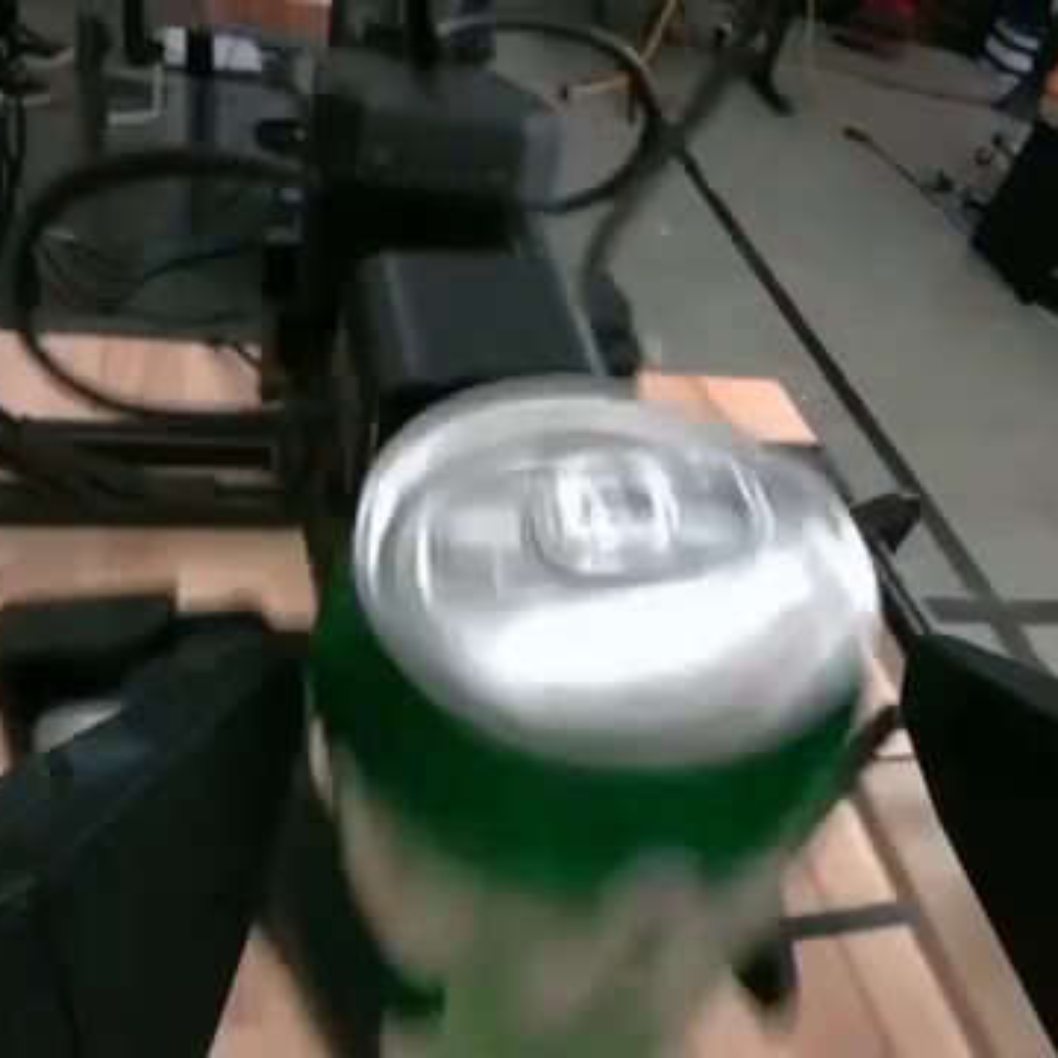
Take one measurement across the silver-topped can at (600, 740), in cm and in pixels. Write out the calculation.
Actual span ≈ 5.5 cm
Edges: (312, 671), (835, 797)
Apparent span = √((835 - 312)² + (797 - 671)²) = 538 px
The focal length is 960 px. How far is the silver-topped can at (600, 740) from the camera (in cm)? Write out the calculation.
Distance from the camera = focal length × actual span / apparent span = 960 × 5.5 / 538 = 9.8 cm
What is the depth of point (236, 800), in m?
0.086
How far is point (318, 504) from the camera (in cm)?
23.6
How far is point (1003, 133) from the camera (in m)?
4.250
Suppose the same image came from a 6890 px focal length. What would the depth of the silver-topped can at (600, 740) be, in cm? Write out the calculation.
Distance from the camera = focal length × actual span / apparent span = 6890 × 5.5 / 538 = 70.4 cm
